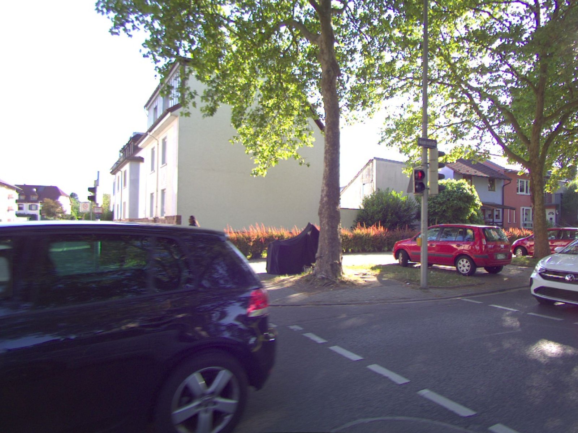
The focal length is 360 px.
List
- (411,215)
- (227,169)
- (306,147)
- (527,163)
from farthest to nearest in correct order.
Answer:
(411,215) → (306,147) → (227,169) → (527,163)

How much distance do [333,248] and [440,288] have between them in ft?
8.90

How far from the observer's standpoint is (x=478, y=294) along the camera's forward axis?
24.7 ft

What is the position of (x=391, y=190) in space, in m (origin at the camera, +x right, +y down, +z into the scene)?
(7.14, -1.73, 24.66)

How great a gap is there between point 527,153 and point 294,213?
43.1ft

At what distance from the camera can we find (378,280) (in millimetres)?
8869

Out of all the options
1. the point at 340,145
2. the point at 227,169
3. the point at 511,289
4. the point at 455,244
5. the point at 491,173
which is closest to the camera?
the point at 511,289

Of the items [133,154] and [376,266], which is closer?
[376,266]

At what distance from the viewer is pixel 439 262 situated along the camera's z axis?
1286cm

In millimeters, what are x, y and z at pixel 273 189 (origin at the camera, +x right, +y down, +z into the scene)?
(-962, -1601, 22133)

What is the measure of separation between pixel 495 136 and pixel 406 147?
578 cm

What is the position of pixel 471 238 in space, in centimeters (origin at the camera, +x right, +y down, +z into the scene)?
(545, 63, 1037)

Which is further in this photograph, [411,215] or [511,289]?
[411,215]

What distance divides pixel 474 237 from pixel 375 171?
1707cm

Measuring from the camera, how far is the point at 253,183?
21.4m

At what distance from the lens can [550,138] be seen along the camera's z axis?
15691 mm

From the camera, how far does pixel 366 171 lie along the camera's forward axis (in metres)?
27.5

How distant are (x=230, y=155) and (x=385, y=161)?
42.3 feet

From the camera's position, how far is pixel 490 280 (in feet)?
29.9

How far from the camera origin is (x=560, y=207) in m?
33.9

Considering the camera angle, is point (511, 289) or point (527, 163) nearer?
point (511, 289)

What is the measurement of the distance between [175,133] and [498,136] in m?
15.4

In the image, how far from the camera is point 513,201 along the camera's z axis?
34586 mm
